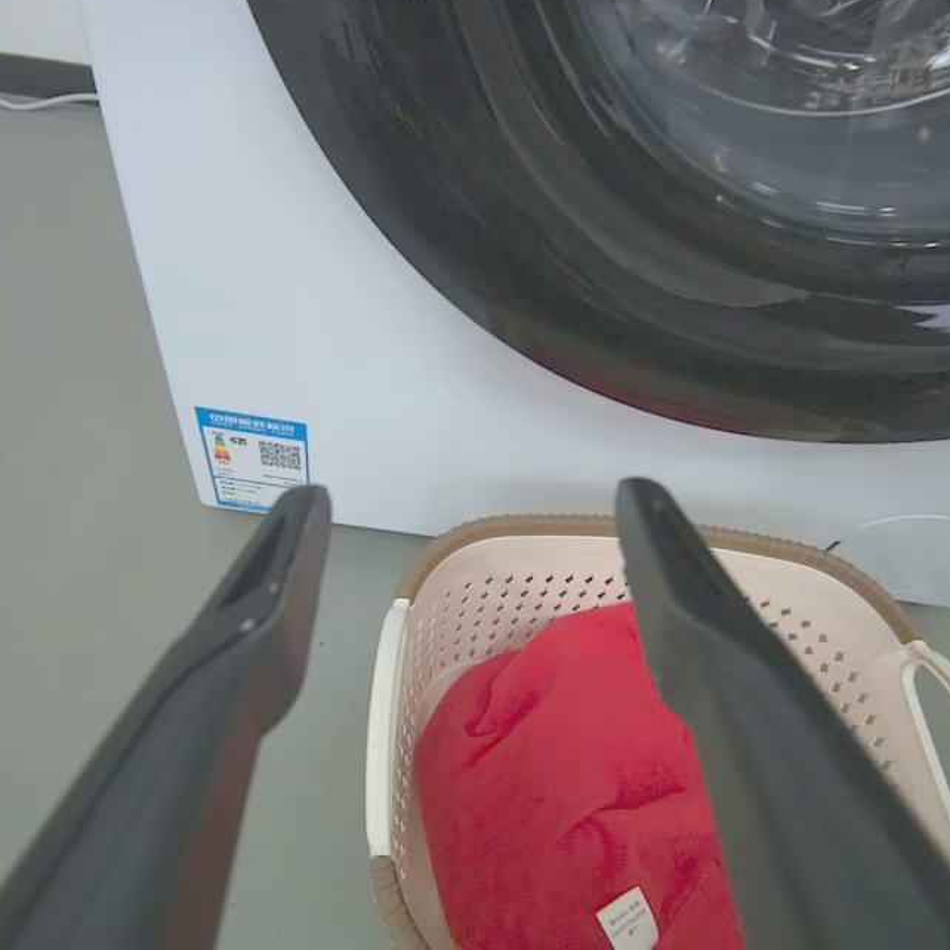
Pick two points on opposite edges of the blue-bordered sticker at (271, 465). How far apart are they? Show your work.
True span ~ 7.2 cm
Edge pixels: (207, 456), (308, 471)
Apparent span = sqrt((308 - 207)**2 + (471 - 456)**2) = 102 px
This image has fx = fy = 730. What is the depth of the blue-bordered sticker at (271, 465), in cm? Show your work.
Distance = focal length * true span / apparent span = 730 * 7.2 / 102 = 51.5 cm
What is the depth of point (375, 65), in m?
0.256
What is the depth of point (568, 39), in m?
0.270
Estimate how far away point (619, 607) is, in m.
0.466
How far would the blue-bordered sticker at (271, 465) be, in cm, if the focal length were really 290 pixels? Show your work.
Distance = focal length * true span / apparent span = 290 * 7.2 / 102 = 20.5 cm
